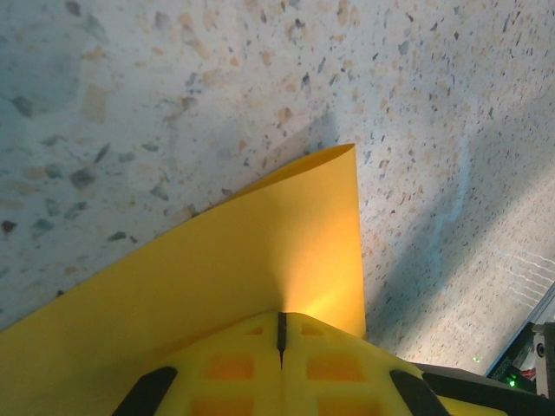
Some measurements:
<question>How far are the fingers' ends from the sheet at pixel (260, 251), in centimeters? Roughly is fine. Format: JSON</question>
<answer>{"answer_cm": 3}</answer>
